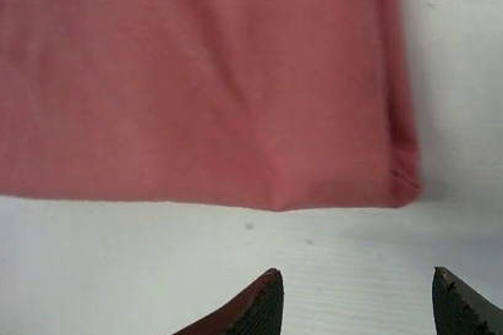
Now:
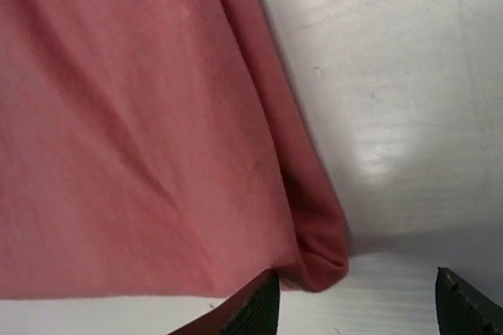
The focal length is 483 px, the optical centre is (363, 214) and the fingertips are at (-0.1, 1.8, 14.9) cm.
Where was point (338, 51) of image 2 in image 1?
out of view
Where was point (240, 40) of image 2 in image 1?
out of view
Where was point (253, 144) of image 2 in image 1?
[372, 59]
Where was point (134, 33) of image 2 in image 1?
out of view
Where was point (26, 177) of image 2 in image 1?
[87, 66]
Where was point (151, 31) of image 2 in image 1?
out of view
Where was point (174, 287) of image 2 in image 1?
[229, 197]
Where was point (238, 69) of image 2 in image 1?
out of view
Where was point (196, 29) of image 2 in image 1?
out of view
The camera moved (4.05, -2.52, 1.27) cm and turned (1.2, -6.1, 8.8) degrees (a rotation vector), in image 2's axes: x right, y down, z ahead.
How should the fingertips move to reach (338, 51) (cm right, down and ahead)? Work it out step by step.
Match in image 1: out of view, so can't triangulate
Estimated depth: about 13.4 cm
Right of the camera = (x - centre x) * depth / focal length = (338 - 363) * 13.4 / 483 = -0.7 cm
Down from the camera = (y - centre y) * depth / focal length = (51 - 214) * 13.4 / 483 = -4.5 cm
From the fingertips = (right, down, depth) - fingertips = (-0.7, -4.5, 13.4) - (-0.1, 1.8, 14.9) = (-0.6, -6.3, -1.5) cm
Between the fingers? no
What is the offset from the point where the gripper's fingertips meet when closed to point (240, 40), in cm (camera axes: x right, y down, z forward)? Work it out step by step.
Match in image 1: out of view, so can't triangulate
Estimated depth: about 13.9 cm
Right of the camera = (x - centre x) * depth / focal length = (240 - 363) * 13.9 / 483 = -3.5 cm
Down from the camera = (y - centre y) * depth / focal length = (40 - 214) * 13.9 / 483 = -5.0 cm
From the fingertips = (right, down, depth) - fingertips = (-3.5, -5.0, 13.9) - (-0.1, 1.8, 14.9) = (-3.4, -6.8, -1.0) cm
Between the fingers? no
